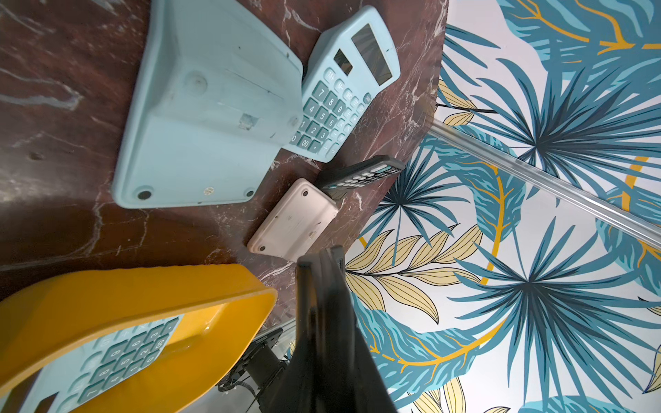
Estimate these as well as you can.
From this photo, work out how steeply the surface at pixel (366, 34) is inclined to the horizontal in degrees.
34
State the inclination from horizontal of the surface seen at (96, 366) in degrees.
9
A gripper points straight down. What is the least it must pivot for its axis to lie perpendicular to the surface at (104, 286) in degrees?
83
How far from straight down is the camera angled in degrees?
68
